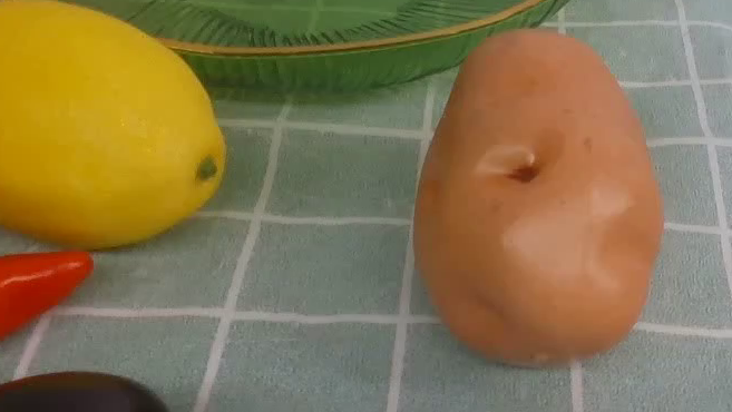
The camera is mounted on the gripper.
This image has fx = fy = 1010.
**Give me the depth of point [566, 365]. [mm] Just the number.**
267

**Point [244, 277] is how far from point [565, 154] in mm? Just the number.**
109

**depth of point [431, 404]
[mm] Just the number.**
261

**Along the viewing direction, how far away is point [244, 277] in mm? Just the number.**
300

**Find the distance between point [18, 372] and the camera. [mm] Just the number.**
281

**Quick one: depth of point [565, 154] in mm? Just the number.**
235

